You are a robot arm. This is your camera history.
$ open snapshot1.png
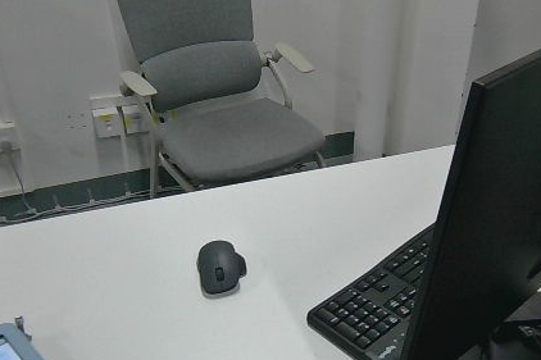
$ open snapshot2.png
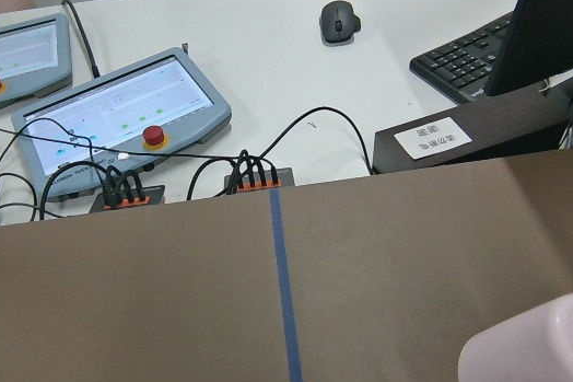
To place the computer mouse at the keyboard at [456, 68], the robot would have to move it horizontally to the right in the image.
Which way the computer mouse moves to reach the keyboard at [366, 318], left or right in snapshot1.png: right.
